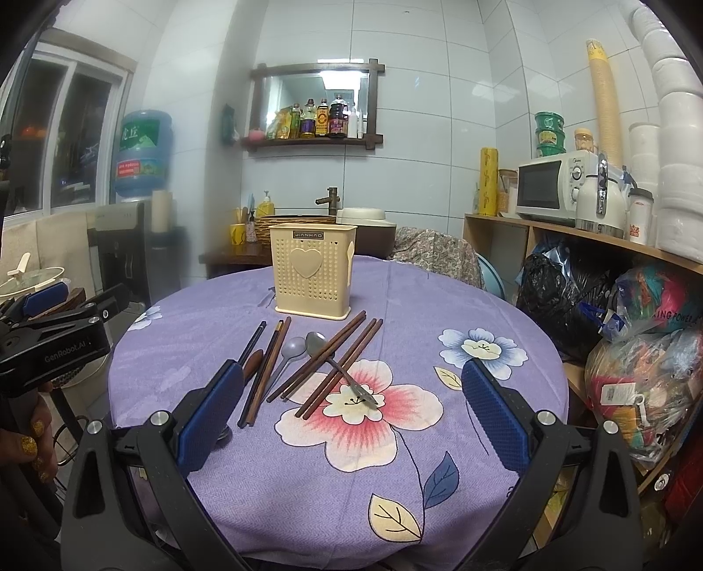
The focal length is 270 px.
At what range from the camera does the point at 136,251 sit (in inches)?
31.79

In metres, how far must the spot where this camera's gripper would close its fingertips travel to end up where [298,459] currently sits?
0.128

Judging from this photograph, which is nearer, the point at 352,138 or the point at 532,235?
the point at 532,235

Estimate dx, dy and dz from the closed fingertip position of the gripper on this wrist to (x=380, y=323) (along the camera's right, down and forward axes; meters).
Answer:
(0.046, 0.028, 0.308)

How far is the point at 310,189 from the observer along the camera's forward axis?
1.393m

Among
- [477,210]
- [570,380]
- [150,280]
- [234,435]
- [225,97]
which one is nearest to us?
[234,435]

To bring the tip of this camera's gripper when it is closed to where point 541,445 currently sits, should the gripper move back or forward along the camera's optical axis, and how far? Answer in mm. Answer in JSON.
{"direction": "back", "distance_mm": 80}

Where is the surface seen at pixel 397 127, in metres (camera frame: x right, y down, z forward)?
(0.252, -0.858, 1.288)

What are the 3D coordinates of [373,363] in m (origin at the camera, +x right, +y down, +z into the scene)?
(0.028, 0.102, 0.333)

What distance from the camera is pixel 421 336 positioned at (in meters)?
0.406

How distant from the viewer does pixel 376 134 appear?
1271mm

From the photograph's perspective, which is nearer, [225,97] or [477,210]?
[225,97]

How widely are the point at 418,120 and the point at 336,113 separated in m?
0.461

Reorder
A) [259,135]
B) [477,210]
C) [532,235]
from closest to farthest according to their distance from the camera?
[532,235] < [259,135] < [477,210]

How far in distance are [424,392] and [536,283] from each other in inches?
25.72

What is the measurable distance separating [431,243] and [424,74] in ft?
3.590

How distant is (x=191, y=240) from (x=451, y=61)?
1772 millimetres

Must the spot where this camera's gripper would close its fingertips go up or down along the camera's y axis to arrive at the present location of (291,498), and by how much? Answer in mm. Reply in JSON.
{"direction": "down", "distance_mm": 118}

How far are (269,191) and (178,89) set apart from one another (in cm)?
79.8

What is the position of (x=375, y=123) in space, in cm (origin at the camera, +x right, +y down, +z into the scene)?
(12.8, -85.7, 126.2)

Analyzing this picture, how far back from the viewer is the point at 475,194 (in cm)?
137.7

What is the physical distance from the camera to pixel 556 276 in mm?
624

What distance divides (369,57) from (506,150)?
0.951 metres

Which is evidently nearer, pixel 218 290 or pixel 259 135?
pixel 218 290

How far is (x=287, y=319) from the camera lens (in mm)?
438

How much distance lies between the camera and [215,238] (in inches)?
46.08

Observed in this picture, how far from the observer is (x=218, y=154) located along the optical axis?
107.2 cm
